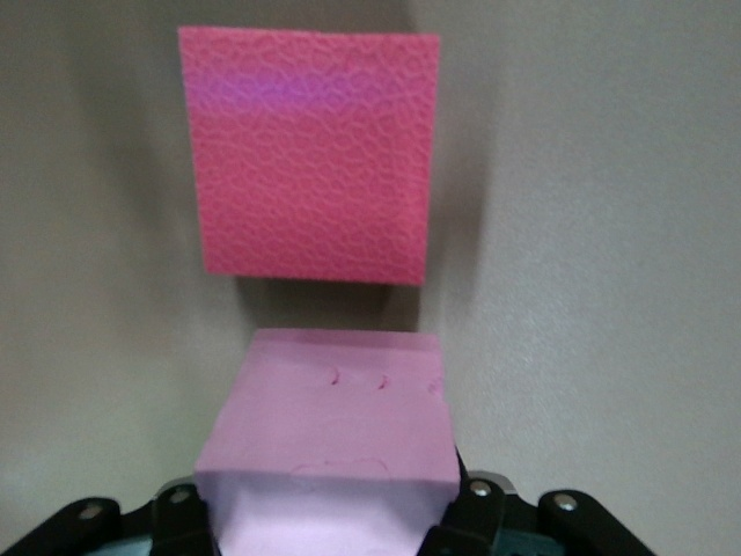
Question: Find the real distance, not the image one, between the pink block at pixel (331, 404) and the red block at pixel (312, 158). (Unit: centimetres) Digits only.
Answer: 6.4

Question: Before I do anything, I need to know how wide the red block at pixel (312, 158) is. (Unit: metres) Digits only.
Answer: 0.058

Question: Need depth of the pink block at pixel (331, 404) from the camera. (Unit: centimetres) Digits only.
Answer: 11.9

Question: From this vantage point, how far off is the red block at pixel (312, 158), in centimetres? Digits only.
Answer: 10.8

